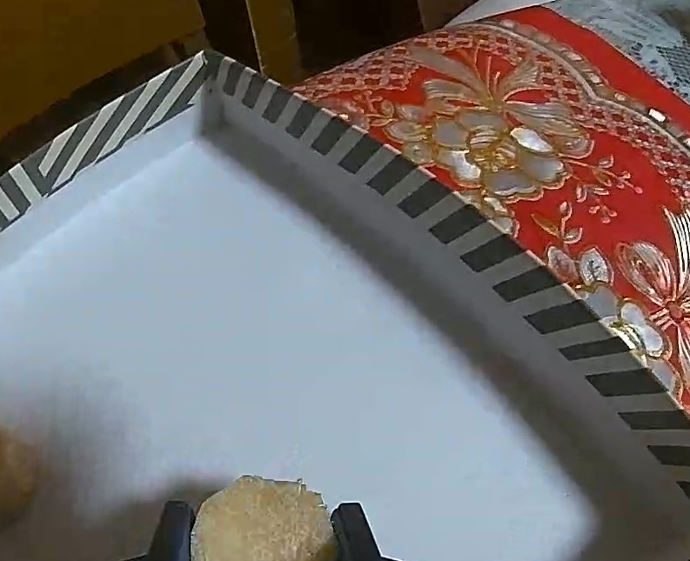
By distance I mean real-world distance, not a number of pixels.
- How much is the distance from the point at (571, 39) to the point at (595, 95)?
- 5.4 cm
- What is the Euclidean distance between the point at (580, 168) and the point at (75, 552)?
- 22.4 cm
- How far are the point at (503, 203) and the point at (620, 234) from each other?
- 4.7 cm
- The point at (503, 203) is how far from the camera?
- 18.8 cm
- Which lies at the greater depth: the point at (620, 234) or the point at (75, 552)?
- the point at (620, 234)
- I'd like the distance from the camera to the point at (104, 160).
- 18.3 cm
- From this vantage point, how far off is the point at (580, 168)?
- 20.0 cm
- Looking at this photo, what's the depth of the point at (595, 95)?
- 22.9 cm
